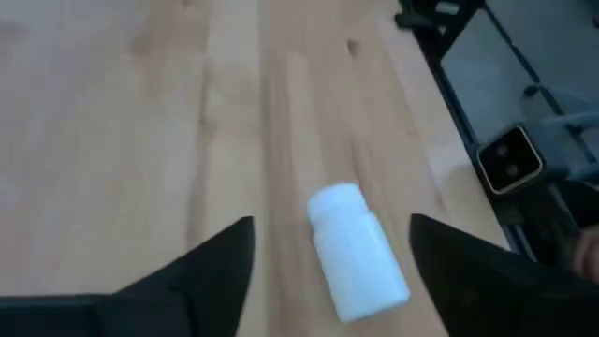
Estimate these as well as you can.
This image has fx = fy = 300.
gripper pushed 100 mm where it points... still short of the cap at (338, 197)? No.
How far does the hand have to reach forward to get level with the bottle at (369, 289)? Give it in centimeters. 2.8 cm.
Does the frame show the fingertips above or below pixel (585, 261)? Above.
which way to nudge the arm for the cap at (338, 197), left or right Right.
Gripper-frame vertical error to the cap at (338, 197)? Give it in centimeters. Down 2.3 cm.
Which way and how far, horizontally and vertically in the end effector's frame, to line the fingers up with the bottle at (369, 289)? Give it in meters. Right 0.024 m and down 0.054 m.
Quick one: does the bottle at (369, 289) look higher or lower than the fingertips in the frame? Lower.
